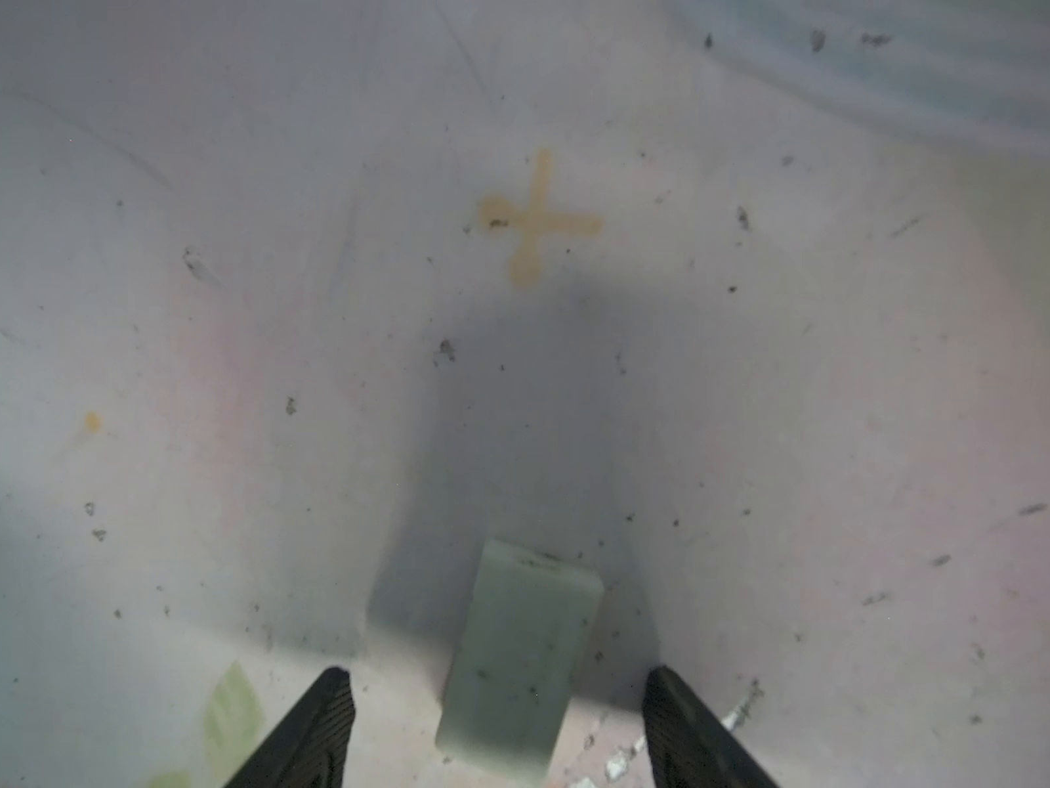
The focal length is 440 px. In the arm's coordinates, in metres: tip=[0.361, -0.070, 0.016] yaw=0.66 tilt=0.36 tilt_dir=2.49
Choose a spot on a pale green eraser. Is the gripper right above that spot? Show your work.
Pale green eraser: at (517, 655)
Where the gripper would land: (495, 663)
Gap right in the image ≈ 0.004 m
Gap up in the image ≈ 0.004 m
Image right, in the arm's axes = (cos(yaw), sin(yaw)) = (cos(0.66), sin(0.66)) = (0.790, 0.613)
Image up, in the arm's axes = (-sin(yaw), cos(yaw)) = (-0.613, 0.790)
Move = gap right × image right + gap up × image up = 0.004 × (0.790, 0.613) + 0.004 × (-0.613, 0.790) = (0.001, 0.006) m
New position = tip + move = (0.361, -0.070) + (0.001, 0.006) = (0.362, -0.064) m
Length of the move = √(0.001² + 0.006²) = 0.006 m
Lined up (within 0.02 m)? 0.006 < 0.02, so yes
